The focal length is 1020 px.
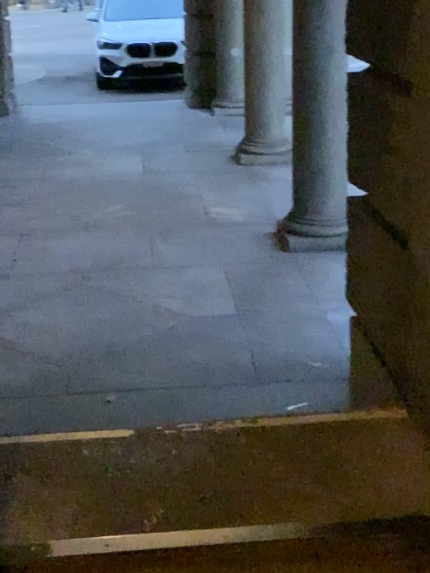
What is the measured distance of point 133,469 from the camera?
2838 millimetres

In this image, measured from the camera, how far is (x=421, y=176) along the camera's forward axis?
9.45 feet

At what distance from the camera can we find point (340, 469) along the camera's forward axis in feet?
9.28

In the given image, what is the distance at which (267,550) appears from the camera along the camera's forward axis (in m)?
2.55

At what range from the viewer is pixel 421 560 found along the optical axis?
98.0 inches

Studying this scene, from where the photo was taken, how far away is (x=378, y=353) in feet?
12.9

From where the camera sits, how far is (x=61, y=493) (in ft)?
8.87

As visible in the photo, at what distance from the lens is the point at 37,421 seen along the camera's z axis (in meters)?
4.70

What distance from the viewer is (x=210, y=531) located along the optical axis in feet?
8.31
